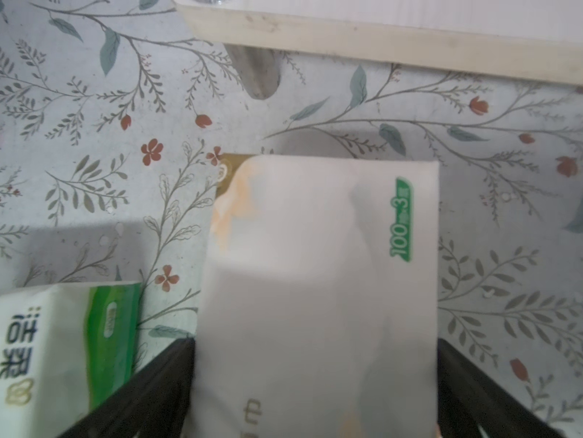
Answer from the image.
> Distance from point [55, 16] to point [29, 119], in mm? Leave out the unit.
88
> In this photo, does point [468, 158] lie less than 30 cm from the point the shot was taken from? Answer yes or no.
Yes
